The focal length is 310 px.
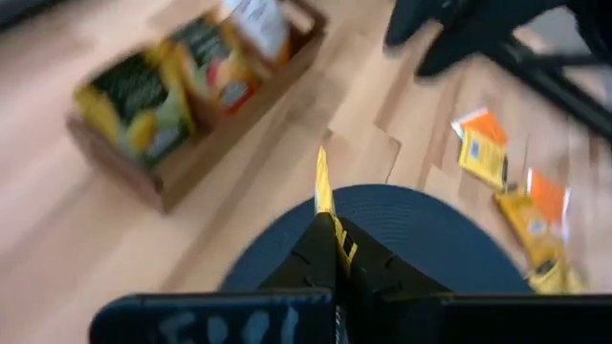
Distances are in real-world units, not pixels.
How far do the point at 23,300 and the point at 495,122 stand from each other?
0.543 m

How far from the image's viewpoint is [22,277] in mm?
203

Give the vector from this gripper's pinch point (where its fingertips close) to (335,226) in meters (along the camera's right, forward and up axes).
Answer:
(-0.002, -0.014, 0.003)

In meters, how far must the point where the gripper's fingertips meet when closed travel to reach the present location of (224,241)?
0.171

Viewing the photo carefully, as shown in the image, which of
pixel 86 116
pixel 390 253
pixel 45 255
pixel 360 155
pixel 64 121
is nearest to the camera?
pixel 390 253

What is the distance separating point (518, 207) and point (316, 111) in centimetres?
28.1

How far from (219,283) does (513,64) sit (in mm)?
561

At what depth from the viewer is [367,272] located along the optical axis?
0.067 metres

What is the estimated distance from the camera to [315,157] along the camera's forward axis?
320mm

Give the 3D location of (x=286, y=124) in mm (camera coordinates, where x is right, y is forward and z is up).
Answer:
(-23, 324, 53)

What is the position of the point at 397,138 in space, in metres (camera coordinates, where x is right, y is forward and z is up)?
(0.106, 0.372, 0.044)

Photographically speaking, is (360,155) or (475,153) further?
(475,153)

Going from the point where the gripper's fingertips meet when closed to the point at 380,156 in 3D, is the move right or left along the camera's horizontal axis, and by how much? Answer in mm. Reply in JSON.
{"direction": "right", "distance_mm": 71}

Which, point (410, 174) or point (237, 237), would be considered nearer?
point (237, 237)

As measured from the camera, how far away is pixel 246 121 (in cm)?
28.7

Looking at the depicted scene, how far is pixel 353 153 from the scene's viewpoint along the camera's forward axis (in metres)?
0.340

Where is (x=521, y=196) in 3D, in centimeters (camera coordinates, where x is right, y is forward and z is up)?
(27.6, 39.8, -2.8)

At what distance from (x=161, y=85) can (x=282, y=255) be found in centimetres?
16.4

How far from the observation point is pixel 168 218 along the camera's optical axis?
9.79 inches

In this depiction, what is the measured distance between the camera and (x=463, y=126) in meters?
0.419

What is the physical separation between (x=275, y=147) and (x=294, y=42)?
0.394 feet

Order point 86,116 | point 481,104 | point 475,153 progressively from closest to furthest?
1. point 86,116
2. point 475,153
3. point 481,104

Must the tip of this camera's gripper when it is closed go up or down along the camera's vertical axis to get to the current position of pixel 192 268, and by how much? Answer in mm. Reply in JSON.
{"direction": "down", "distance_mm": 54}

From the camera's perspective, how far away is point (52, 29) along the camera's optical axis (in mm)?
278

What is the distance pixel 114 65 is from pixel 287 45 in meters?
0.172

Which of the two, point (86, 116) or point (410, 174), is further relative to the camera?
point (410, 174)

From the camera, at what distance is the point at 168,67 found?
222mm
